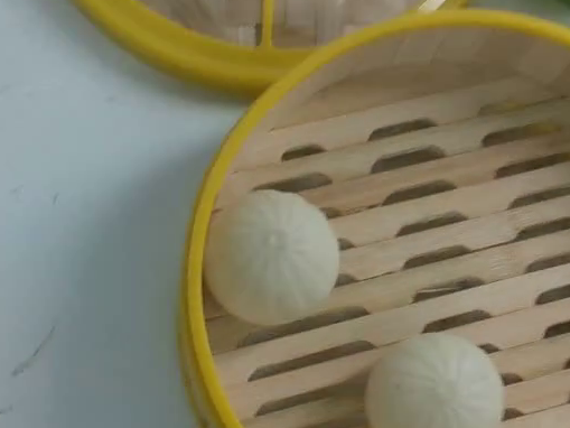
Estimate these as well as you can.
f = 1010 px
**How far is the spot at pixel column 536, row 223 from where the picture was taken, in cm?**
From where the picture was taken, the spot at pixel column 536, row 223 is about 41.5 centimeters away.

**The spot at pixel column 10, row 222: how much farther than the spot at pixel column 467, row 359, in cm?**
From the viewpoint, the spot at pixel column 10, row 222 is farther than the spot at pixel column 467, row 359 by approximately 5.5 centimeters.

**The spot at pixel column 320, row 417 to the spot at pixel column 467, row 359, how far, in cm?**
As the crow flies, the spot at pixel column 320, row 417 to the spot at pixel column 467, row 359 is 6.1 centimeters.

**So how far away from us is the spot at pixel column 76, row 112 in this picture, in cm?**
The range from the camera to the spot at pixel column 76, row 112 is 43.3 centimeters.

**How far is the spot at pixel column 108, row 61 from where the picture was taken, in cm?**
The range from the camera to the spot at pixel column 108, row 61 is 44.1 centimeters.

